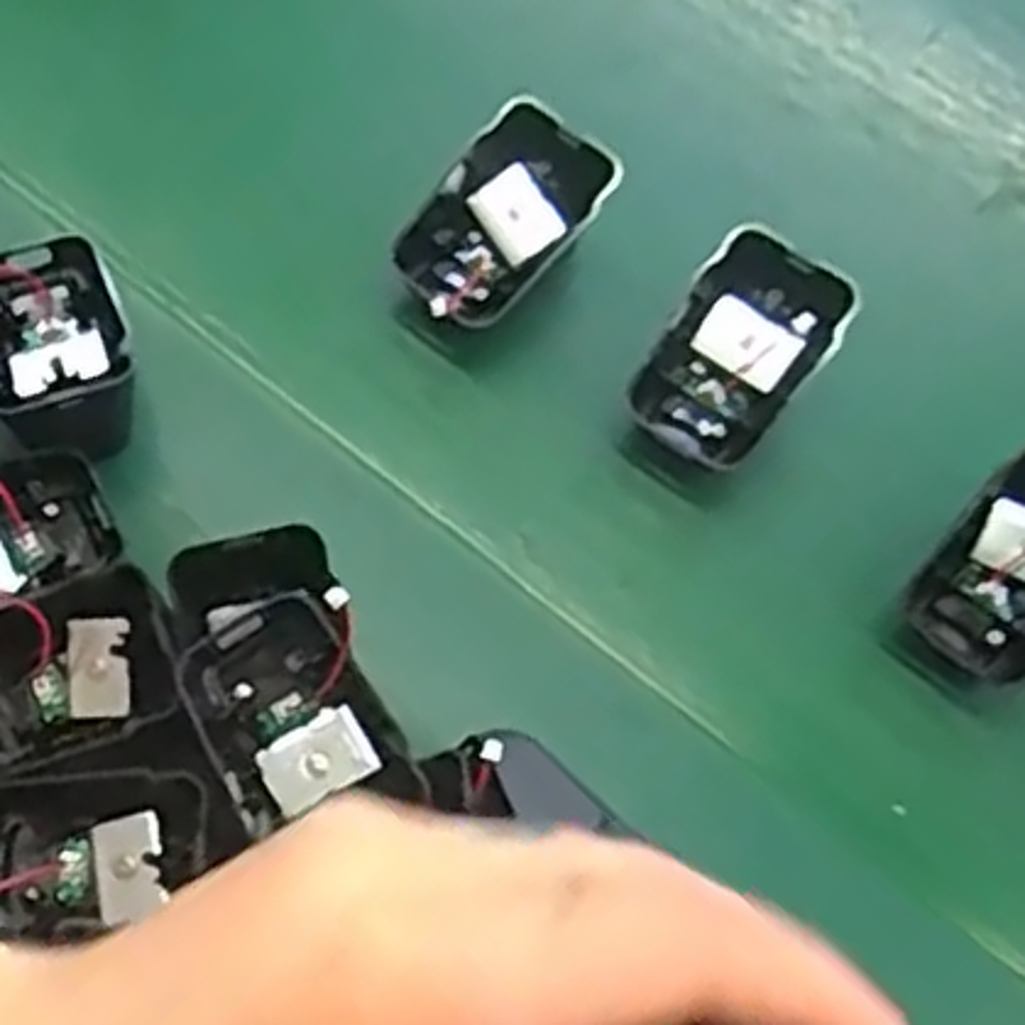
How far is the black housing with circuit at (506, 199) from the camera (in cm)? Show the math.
Opposite edges: (578, 133), (427, 317)
Actual size ≈ 7.5 cm
Size in the image = √((578 - 427)² + (317 - 133)²) = 238 px
Focal length ≈ 1430 px
Distance = focal length · actual size / size in the image = 1430 · 7.5 / 238 = 45.1 cm
